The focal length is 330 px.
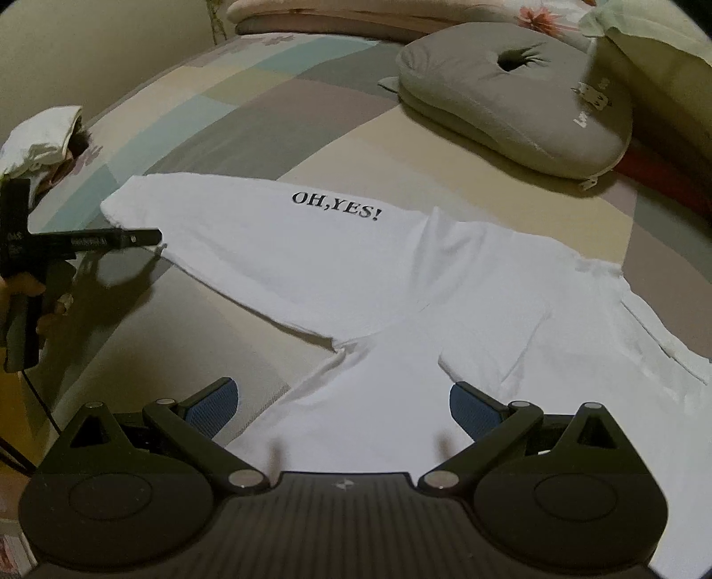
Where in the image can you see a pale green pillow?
[659,58]

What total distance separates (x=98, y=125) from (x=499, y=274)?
1.00 meters

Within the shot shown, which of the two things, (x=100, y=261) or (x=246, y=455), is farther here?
(x=100, y=261)

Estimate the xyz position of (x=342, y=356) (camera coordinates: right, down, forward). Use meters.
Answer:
(-0.002, 0.036, 0.232)

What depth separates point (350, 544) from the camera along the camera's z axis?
0.134 ft

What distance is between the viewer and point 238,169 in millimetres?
358

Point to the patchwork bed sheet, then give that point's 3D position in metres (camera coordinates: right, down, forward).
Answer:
(249, 112), at (-0.149, -0.302, 0.440)

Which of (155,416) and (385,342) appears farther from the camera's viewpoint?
(385,342)

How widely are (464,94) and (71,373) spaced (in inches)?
20.24

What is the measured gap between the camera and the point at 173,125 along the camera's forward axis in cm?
47.3

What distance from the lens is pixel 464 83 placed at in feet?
0.95

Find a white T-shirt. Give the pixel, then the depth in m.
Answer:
(356, 276), 0.264 m

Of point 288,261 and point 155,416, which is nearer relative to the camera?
point 155,416

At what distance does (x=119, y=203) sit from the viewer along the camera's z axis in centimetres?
37.1

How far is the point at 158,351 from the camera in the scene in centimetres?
25.1

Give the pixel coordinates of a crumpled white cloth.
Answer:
(45,134)

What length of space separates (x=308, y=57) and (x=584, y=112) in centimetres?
54.9

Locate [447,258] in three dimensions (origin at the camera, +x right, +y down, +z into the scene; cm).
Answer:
(8.4, -3.7, 26.0)

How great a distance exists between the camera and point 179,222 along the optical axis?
12.81 inches

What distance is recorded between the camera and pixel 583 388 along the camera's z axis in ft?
0.62

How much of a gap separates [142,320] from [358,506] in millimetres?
293
